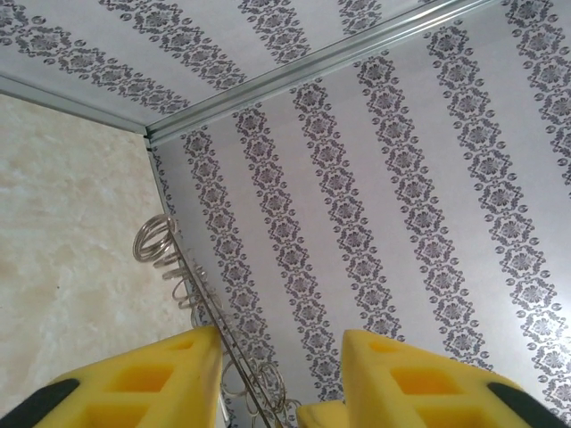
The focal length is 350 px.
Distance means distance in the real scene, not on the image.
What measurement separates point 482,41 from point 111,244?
730 mm

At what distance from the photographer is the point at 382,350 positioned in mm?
78

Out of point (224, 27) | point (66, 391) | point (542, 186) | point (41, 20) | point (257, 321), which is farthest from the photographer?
point (257, 321)

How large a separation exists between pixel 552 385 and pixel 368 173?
49.8 centimetres

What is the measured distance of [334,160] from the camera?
0.71m

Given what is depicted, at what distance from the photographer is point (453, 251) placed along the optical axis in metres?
0.65

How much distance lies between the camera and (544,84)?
604mm

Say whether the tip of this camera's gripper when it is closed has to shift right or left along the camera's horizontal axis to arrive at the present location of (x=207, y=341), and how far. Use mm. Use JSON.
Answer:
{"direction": "left", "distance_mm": 18}

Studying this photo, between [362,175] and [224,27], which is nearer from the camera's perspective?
[224,27]

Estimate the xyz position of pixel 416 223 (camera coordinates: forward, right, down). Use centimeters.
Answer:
(66.8, 26.0, 1.2)

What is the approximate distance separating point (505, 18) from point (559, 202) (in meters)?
0.34

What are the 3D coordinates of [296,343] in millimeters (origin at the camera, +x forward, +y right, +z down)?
(737, 36, 266)

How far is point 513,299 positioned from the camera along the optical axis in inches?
24.64

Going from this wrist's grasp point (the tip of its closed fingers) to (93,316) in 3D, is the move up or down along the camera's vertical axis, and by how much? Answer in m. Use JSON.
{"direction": "down", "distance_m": 0.101}

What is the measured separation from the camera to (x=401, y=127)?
670 mm

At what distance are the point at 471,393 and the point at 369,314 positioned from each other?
0.67 meters

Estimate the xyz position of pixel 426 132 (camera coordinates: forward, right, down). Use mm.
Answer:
(658, 278, -159)

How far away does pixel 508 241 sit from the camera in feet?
2.05

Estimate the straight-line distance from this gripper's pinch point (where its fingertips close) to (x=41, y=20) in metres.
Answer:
0.51

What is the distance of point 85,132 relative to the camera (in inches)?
22.26

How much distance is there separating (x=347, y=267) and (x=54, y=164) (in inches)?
20.91

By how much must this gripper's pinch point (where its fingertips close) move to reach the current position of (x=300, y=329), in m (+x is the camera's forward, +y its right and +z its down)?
(0.641, 0.042, 0.201)

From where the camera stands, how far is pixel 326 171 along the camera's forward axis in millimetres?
711

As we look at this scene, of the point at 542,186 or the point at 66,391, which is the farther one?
the point at 542,186

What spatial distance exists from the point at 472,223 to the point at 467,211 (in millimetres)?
23

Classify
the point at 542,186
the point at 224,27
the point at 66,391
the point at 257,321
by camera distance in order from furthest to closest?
the point at 257,321 → the point at 542,186 → the point at 224,27 → the point at 66,391

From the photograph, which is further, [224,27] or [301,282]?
[301,282]
